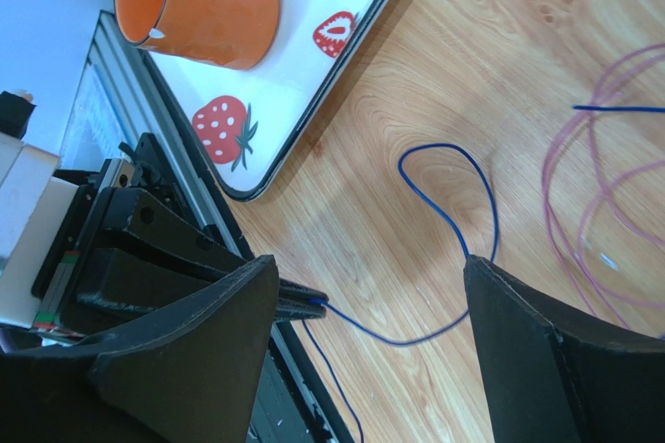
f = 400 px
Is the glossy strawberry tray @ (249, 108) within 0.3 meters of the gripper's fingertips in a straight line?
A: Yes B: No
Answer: A
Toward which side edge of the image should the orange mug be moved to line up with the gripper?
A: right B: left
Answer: A
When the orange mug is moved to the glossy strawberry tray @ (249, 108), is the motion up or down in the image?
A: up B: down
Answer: B
